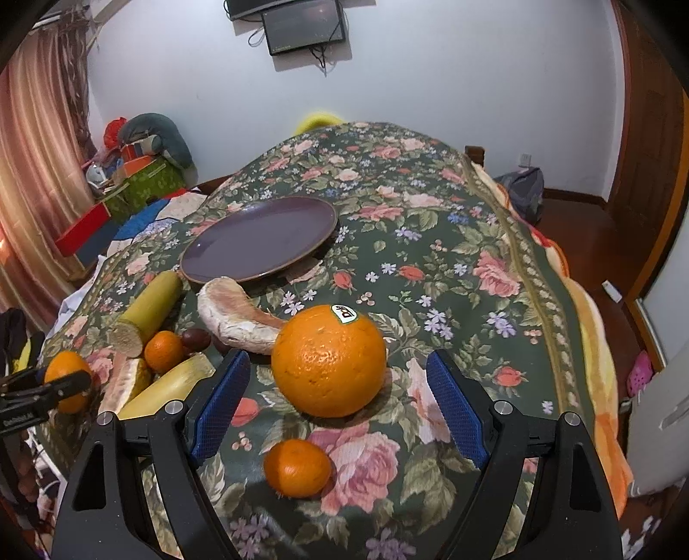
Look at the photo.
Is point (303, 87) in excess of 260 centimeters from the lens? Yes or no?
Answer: No.
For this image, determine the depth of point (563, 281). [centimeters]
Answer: I'd estimate 21.6 centimeters.
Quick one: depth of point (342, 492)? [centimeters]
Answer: Its depth is about 11.1 centimeters.
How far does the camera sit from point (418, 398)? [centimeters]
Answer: That's 14.8 centimeters.
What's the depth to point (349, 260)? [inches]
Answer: I'd say 9.8 inches.
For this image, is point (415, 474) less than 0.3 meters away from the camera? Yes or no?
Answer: Yes.
